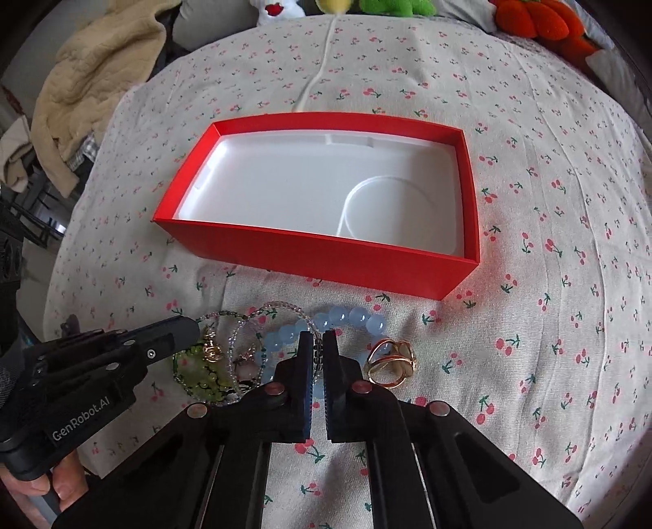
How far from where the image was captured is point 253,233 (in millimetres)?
115

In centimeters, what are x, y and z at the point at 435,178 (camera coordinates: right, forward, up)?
(6.8, 12.8, 5.6)

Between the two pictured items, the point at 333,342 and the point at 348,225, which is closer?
the point at 333,342

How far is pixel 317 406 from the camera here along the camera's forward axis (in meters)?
0.13

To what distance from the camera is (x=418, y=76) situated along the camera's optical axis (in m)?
0.20

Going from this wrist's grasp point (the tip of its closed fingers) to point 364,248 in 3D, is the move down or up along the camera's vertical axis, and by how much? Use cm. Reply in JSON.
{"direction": "up", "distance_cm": 4.7}

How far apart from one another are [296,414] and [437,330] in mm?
100

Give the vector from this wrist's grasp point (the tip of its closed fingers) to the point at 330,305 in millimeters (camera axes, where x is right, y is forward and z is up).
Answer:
(6, 22, 18)

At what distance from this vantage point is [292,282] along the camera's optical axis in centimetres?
16.0

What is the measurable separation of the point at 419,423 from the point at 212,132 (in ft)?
0.71

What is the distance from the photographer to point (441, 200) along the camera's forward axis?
123 millimetres

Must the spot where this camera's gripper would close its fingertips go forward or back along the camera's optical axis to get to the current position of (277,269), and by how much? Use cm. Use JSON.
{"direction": "forward", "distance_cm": 2.9}

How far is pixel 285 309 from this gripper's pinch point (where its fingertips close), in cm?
3.8

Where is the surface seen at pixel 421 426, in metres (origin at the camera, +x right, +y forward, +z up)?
(0.032, 0.063, -0.048)

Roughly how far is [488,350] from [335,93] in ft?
0.88

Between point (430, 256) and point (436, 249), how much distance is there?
0.03 meters

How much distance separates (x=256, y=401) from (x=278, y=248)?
7.6 centimetres

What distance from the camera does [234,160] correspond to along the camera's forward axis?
0.537 ft

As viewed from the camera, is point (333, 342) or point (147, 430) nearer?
point (333, 342)

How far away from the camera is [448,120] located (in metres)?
0.18

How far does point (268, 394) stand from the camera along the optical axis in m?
0.07

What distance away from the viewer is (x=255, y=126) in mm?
158

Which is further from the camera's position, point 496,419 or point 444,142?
point 444,142

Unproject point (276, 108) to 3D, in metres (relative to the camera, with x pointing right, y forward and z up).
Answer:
(-0.046, 0.227, 0.182)

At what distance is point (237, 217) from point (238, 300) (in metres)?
0.06
